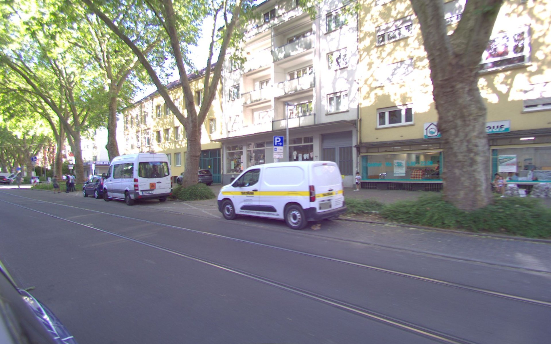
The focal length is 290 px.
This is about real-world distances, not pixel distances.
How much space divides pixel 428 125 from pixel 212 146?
22154mm

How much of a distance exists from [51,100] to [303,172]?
36.9 m

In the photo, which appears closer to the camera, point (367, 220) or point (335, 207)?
point (335, 207)

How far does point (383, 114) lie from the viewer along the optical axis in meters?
23.2

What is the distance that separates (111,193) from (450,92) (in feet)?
54.3

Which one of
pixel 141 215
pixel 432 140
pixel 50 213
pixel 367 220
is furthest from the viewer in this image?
pixel 432 140

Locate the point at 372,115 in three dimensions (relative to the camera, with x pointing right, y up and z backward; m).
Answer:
(6.95, 3.73, -19.61)

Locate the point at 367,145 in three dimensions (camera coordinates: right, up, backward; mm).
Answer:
(6365, 1612, -18871)

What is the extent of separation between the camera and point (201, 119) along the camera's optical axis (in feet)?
54.0

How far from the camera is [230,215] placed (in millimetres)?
9305

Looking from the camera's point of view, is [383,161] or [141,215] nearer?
[141,215]

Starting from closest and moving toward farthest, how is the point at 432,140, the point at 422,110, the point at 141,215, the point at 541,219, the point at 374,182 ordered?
1. the point at 541,219
2. the point at 141,215
3. the point at 432,140
4. the point at 422,110
5. the point at 374,182

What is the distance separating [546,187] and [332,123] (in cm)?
1142

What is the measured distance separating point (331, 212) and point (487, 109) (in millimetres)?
4318

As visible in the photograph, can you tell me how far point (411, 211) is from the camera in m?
7.74

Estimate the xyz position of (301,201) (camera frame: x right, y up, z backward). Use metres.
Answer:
(0.78, -0.76, -7.29)

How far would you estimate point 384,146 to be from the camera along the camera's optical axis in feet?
61.8

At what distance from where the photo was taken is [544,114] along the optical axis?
13856 mm

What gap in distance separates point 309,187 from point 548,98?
1456 centimetres

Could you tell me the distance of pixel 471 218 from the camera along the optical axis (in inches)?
259

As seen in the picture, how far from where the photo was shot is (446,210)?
688 cm

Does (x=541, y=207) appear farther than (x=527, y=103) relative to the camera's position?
No

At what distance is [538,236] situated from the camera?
583 cm
